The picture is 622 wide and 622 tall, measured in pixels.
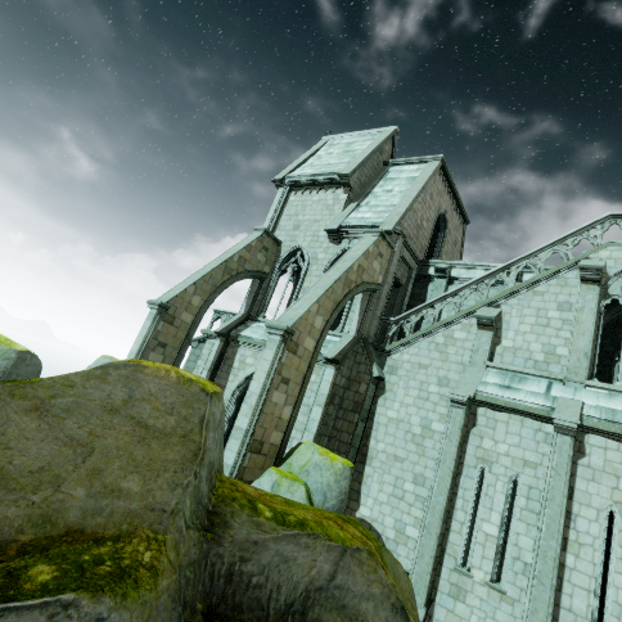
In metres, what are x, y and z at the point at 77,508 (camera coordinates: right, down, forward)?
(-2.43, 2.05, 4.56)

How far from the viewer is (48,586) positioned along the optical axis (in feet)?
11.9

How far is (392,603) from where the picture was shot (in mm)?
6303

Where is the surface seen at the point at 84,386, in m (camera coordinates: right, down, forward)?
(-2.83, 0.93, 5.40)

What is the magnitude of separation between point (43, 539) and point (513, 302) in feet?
50.7

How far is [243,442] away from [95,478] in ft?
26.9

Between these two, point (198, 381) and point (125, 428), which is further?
point (198, 381)

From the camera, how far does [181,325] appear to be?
18.6 meters

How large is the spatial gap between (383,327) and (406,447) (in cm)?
617

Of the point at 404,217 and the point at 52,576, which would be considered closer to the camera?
the point at 52,576

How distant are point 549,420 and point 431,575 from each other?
5787 mm

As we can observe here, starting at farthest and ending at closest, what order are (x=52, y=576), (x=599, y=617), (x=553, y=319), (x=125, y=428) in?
(x=599, y=617) → (x=553, y=319) → (x=125, y=428) → (x=52, y=576)

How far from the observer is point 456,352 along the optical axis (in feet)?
52.0

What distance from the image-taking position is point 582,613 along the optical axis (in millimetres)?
10491

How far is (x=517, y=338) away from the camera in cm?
1482

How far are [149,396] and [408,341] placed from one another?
12.9 m

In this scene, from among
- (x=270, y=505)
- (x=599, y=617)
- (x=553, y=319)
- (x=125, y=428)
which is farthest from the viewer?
(x=599, y=617)

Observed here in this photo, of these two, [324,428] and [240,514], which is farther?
[324,428]

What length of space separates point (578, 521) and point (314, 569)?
9.30 meters

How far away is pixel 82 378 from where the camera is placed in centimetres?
548

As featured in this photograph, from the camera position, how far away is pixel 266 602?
5.55 m

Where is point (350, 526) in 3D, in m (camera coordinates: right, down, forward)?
(0.70, 3.71, 7.26)

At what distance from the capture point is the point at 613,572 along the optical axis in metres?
10.4
